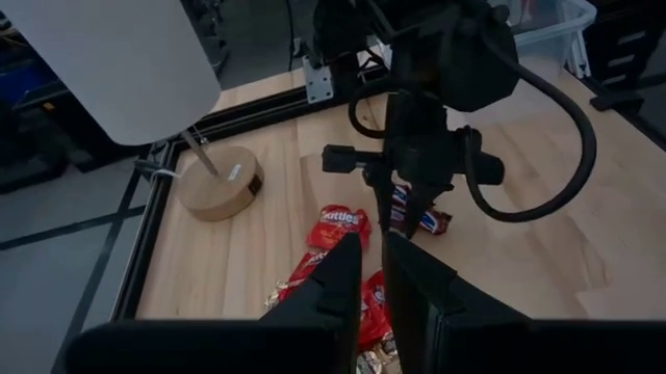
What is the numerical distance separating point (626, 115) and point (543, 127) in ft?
0.352

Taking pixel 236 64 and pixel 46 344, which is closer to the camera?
pixel 46 344

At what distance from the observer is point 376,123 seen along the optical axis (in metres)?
0.596

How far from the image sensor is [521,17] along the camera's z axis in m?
0.540

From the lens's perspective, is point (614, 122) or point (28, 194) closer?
point (614, 122)

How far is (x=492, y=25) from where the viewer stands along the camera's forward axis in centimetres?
24.1

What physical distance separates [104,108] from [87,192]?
221.8 cm

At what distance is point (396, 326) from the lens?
0.087 m

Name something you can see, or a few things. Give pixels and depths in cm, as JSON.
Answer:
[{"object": "dark bar", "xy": [435, 222], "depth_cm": 41.7}]

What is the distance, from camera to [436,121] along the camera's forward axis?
31.9 cm

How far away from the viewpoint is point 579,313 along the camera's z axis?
332 mm

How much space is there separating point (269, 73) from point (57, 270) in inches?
70.87

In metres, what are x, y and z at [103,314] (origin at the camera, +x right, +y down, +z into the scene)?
(-1.043, 0.560, 1.500)

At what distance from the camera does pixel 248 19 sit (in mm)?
3393

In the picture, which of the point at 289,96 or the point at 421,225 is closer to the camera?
the point at 421,225

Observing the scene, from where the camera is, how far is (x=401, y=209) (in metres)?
0.427

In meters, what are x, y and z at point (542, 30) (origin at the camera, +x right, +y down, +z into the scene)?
(0.247, -0.190, 0.397)

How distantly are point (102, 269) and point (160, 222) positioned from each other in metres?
1.468
